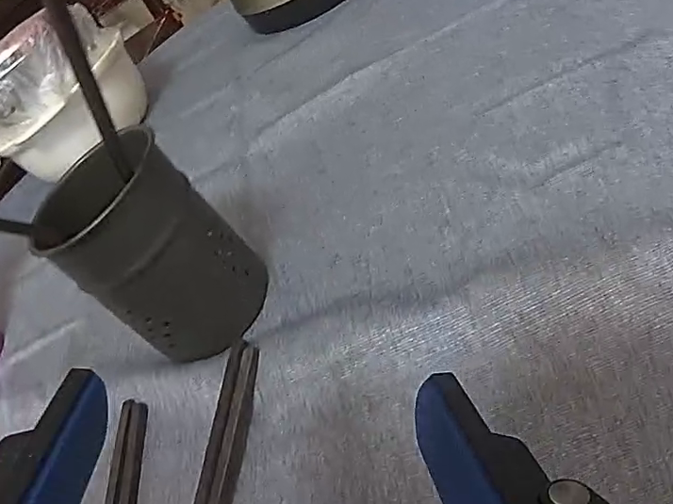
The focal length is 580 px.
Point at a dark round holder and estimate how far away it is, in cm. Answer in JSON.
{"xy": [139, 242], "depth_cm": 24.6}
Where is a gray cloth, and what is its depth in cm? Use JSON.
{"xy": [589, 161], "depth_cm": 22.9}
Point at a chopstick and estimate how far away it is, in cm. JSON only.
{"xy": [234, 408], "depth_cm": 25.2}
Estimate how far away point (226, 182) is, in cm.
39.9
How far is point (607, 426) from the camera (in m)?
0.16
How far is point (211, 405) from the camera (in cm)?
26.7
